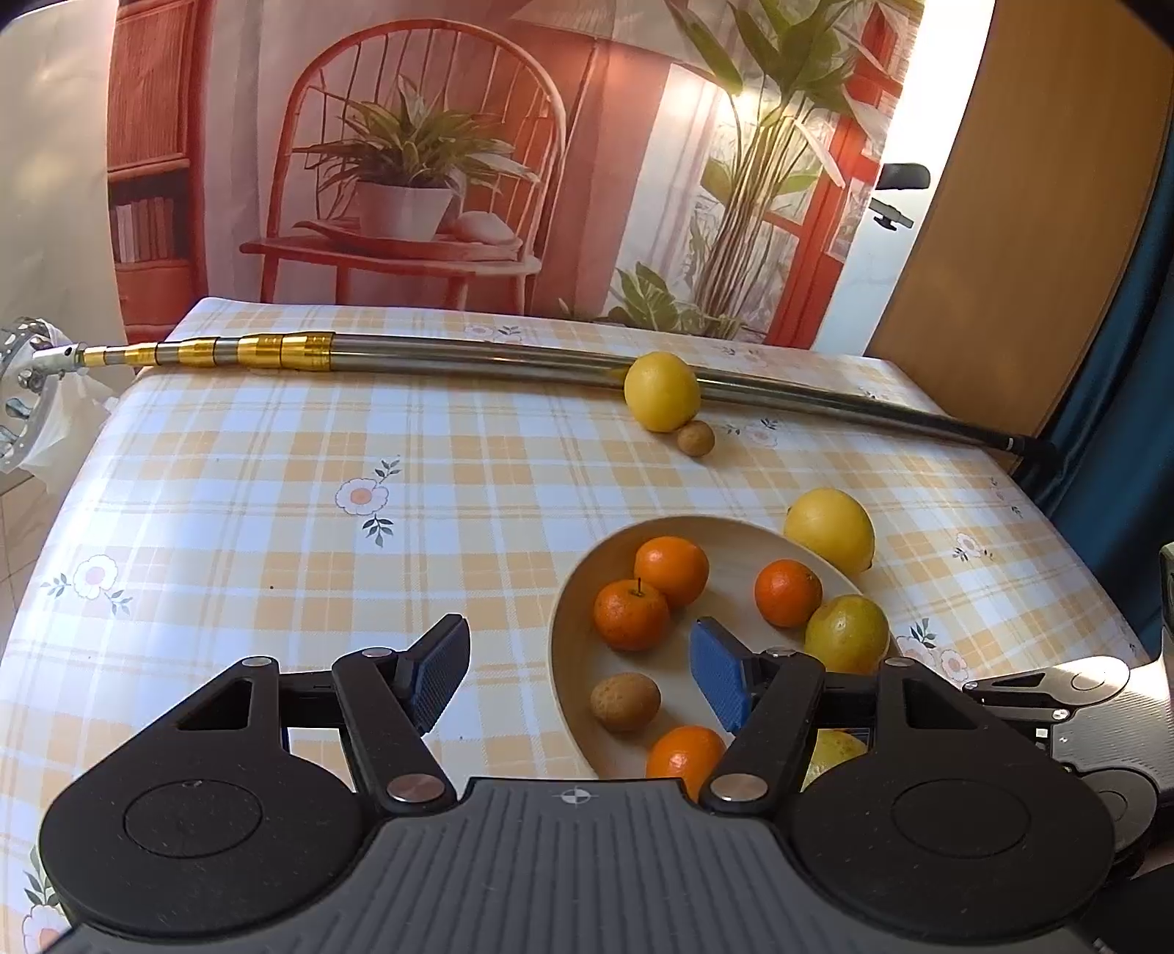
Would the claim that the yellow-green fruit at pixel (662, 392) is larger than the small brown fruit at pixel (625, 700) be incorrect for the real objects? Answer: no
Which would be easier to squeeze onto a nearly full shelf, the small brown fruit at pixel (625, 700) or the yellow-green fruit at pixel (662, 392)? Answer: the small brown fruit
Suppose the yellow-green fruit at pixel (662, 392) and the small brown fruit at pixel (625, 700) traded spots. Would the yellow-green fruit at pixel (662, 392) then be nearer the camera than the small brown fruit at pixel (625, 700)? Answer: yes
